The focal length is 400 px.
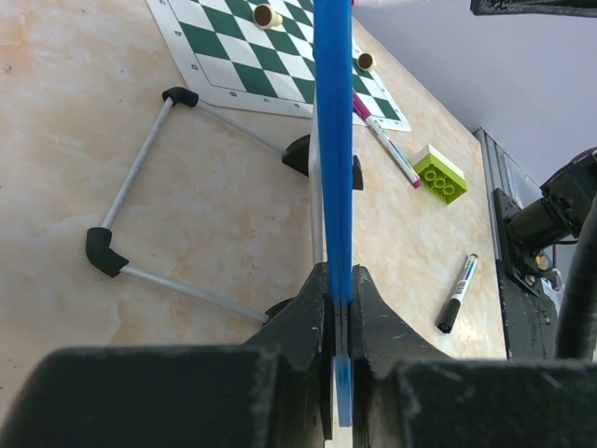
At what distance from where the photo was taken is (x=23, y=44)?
0.249 m

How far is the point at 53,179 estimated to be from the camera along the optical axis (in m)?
0.214

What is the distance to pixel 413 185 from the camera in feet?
1.488

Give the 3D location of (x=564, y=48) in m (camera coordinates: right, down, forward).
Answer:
(0.459, -0.304, 0.644)

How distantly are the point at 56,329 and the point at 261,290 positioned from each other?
0.107 meters

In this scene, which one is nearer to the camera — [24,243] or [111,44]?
[24,243]

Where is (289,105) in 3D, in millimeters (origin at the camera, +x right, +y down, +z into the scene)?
(-8, -112, 385)

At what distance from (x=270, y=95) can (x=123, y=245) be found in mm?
215

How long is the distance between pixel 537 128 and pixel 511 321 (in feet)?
1.630

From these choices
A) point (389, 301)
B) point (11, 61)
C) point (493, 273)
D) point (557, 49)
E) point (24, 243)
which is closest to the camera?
point (24, 243)

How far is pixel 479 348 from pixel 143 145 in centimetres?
32.5

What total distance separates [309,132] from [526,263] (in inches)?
13.48

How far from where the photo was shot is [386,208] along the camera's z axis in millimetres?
391

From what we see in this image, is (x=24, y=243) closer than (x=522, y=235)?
Yes

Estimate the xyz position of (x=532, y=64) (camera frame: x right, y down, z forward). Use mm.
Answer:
(417, -285, 675)

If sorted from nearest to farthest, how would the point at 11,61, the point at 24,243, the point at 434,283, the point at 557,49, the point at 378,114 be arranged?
the point at 24,243 → the point at 11,61 → the point at 434,283 → the point at 378,114 → the point at 557,49

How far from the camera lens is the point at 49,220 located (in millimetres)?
202

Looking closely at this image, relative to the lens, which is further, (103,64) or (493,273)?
(493,273)

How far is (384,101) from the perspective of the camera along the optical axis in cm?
54.0

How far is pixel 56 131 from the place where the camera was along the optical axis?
23.0 centimetres

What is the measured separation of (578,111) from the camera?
69.9 centimetres

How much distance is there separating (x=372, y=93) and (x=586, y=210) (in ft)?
0.986

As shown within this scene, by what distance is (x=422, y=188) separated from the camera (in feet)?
1.519
